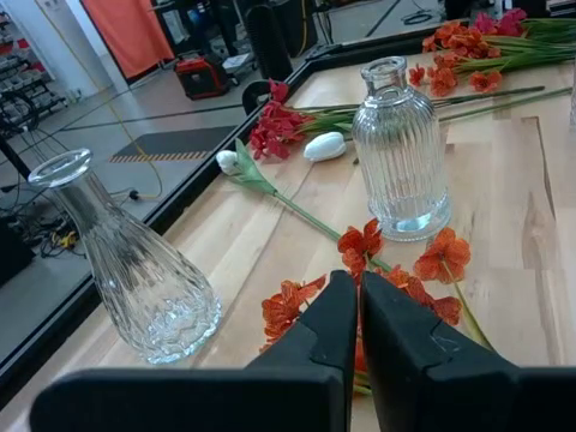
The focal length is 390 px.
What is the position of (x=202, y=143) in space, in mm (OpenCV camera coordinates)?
(-652, -557, 3064)

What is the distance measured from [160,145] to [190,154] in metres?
0.487

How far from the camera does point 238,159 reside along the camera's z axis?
1.492 ft

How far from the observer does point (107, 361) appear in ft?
0.981

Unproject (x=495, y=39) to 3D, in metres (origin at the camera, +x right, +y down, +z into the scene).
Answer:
(0.271, -0.232, 0.484)

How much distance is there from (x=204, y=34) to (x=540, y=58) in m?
4.276

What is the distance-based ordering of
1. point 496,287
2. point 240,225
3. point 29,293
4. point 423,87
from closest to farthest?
point 496,287
point 240,225
point 423,87
point 29,293

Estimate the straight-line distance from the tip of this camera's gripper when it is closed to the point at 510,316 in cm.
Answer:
16.1

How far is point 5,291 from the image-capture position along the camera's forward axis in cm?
219.7

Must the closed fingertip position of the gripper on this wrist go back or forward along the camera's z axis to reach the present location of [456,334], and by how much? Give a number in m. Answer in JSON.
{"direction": "back", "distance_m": 0.042}

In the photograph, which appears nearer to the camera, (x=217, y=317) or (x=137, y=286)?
(x=137, y=286)

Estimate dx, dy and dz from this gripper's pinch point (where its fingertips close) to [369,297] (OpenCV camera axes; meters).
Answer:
(-0.002, -0.002, -0.021)

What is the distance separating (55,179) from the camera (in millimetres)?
213

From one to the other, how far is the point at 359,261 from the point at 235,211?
0.224 m

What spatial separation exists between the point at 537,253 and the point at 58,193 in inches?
11.60

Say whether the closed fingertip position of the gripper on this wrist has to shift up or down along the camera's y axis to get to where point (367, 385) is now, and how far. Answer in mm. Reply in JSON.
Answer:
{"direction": "down", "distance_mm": 74}

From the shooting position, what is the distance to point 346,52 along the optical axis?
728mm

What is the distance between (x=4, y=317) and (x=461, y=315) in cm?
234.9

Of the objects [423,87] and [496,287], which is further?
[423,87]

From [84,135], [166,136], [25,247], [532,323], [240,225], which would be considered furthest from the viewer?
[84,135]

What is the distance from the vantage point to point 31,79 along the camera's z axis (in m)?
5.041

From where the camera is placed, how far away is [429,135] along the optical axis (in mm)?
262

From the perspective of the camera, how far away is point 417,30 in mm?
680

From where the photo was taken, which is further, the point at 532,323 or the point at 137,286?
the point at 137,286

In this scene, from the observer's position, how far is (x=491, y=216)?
11.26 inches

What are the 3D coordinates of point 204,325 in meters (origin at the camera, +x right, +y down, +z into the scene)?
(-0.058, 0.077, 0.278)

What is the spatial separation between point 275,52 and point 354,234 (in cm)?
147.0
